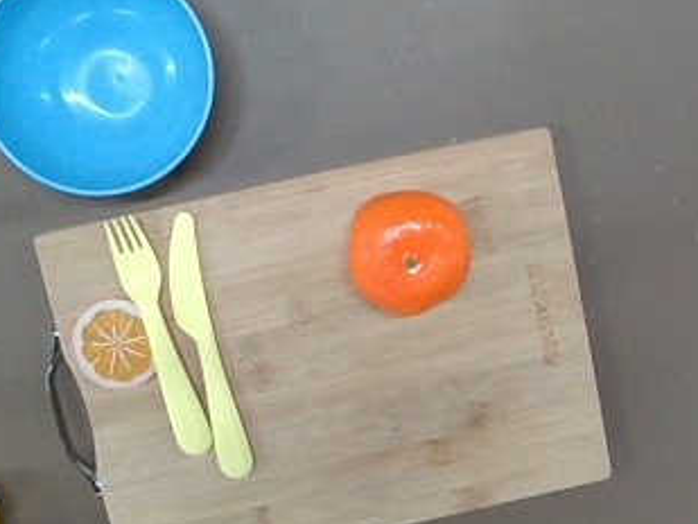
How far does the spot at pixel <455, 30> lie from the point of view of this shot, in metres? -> 0.548m, roughly.
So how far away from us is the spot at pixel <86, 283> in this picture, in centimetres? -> That's 55.4cm.
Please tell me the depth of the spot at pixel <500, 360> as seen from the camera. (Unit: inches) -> Maybe 22.2in.
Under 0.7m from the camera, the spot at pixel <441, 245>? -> Yes.
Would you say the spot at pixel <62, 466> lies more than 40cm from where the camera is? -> Yes.
